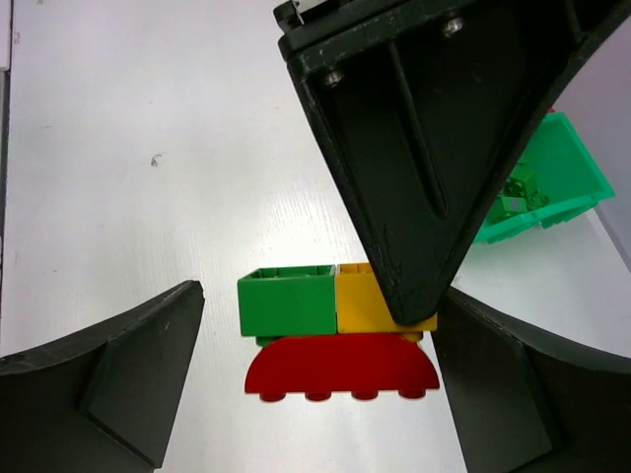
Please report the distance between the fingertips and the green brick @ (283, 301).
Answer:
2.4 cm.
